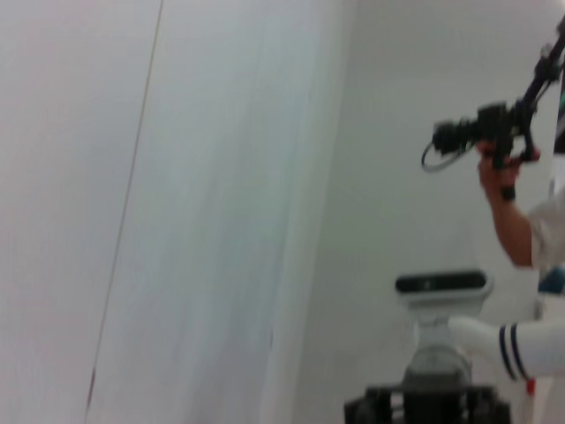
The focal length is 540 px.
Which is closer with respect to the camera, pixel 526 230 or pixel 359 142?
pixel 526 230

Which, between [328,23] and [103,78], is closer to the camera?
[103,78]

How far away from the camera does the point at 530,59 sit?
154.6 cm

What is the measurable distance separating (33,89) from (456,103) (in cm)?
131.6

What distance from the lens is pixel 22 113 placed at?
1.649 feet

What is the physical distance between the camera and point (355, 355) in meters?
1.57

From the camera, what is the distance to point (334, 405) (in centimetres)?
156.8

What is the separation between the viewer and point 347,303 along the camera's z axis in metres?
1.59

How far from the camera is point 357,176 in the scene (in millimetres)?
1612

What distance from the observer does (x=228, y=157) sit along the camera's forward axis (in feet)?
3.03

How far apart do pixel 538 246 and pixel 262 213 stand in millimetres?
566

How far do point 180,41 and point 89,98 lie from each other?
0.665 ft

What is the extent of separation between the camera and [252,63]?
38.18 inches

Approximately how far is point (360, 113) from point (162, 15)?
1017 millimetres

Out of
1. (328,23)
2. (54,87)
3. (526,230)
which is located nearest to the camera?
(54,87)

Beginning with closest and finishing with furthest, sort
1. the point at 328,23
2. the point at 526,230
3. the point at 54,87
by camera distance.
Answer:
the point at 54,87 < the point at 526,230 < the point at 328,23

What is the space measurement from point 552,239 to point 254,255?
0.60 m

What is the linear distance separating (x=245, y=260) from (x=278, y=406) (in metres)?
0.55

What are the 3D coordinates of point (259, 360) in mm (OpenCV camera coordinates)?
(-41, 337, 1240)

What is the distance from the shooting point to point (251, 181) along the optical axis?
103.2 centimetres

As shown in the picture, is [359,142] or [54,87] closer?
[54,87]

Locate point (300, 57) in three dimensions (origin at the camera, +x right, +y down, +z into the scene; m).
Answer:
(0.053, -0.353, 1.212)

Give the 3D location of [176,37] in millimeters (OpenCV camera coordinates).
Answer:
(-135, -237, 724)
